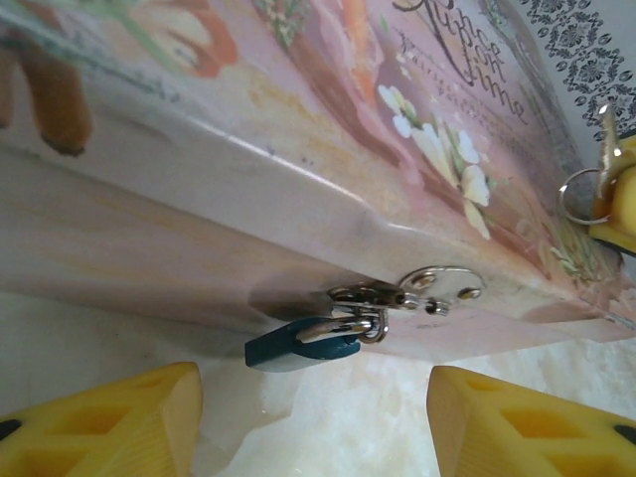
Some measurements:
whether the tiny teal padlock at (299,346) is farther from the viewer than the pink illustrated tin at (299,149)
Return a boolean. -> True
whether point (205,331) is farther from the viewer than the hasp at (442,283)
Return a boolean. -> True
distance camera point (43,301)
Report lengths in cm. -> Close to 9.9 centimetres.
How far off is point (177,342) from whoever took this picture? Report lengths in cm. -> Maybe 11.7 centimetres.
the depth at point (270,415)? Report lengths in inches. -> About 5.0 inches.
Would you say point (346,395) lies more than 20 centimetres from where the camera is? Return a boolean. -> False
